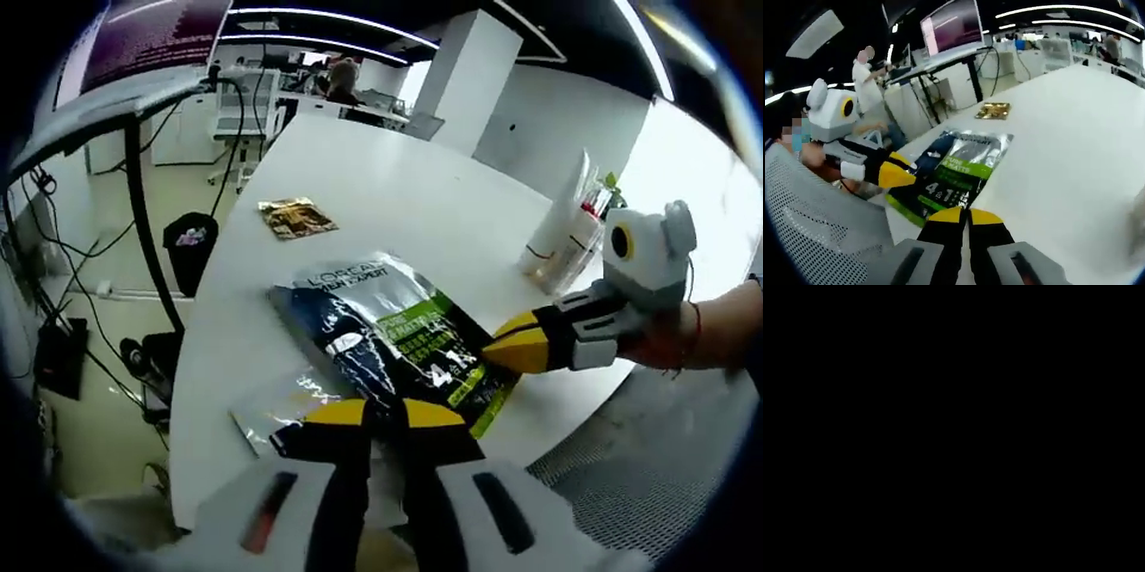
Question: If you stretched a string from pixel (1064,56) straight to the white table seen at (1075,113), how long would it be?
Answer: Estimated: 1.717 m.

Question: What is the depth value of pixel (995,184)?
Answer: 0.132 m.

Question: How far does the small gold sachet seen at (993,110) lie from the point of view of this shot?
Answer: Depth: 0.258 m.

